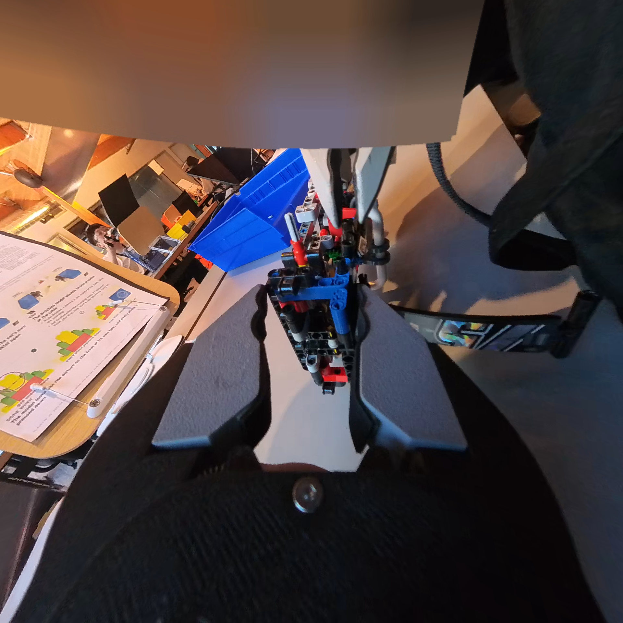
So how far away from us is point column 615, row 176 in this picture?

2.9 in.

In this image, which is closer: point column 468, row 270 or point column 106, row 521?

Point column 106, row 521.

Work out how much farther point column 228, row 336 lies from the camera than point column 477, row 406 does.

1.0 in.

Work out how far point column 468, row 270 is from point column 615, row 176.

5.2 in.

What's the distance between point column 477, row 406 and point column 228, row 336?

3.2 in.

